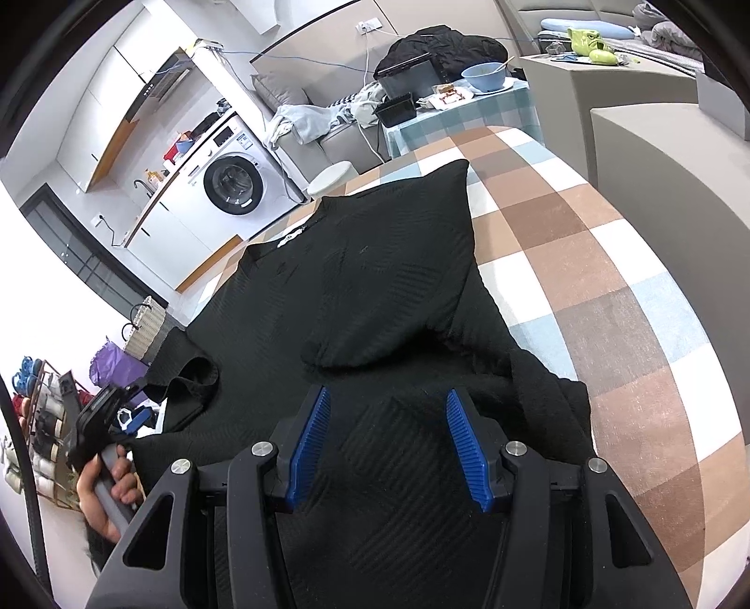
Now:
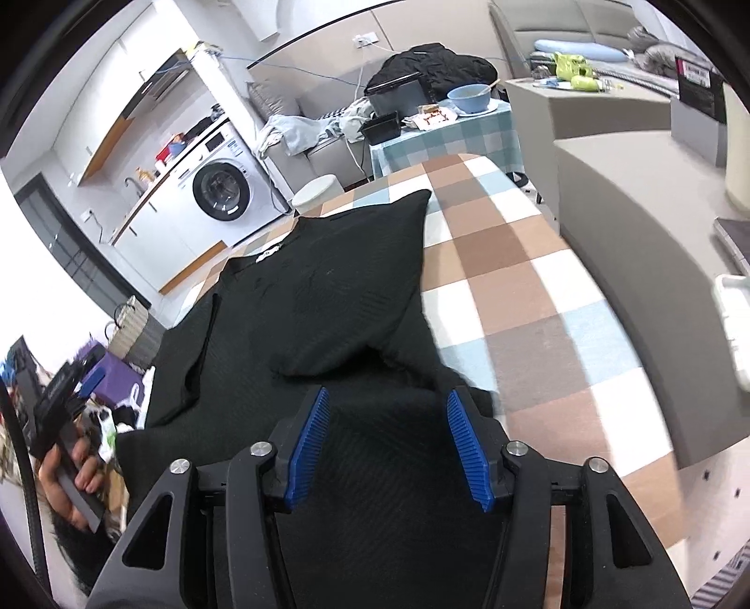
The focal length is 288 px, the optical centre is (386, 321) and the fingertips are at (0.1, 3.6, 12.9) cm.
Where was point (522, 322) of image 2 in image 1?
[591, 295]
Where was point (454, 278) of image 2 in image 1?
[509, 250]
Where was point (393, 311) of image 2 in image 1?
[448, 287]
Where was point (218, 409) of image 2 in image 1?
[243, 407]
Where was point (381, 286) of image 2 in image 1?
[430, 261]
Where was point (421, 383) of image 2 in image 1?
[493, 369]
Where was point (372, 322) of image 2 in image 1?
[423, 302]
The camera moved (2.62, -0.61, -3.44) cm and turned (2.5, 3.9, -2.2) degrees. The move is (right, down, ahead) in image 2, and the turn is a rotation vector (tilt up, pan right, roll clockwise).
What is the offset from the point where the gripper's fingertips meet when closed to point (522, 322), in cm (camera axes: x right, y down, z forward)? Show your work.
Match in image 1: (591, 295)
Lens distortion: too large to triangulate
Depth by eye ≈ 21.0 cm
Right of the camera ≈ 10.7 cm
Down from the camera ≈ 0.0 cm
Offset = (right, down, depth) - fingertips = (10.7, 0.0, 21.0) - (0.1, 3.6, 12.9) = (10.6, -3.6, 8.1) cm
Between the fingers? no
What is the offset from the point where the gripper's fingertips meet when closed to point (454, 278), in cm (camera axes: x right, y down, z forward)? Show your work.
Match in image 1: (509, 250)
Lens distortion: too large to triangulate
Depth by eye ≈ 26.6 cm
Right of the camera ≈ 6.5 cm
Down from the camera ≈ -4.1 cm
Offset = (right, down, depth) - fingertips = (6.5, -4.1, 26.6) - (0.1, 3.6, 12.9) = (6.4, -7.7, 13.7) cm
Between the fingers? no
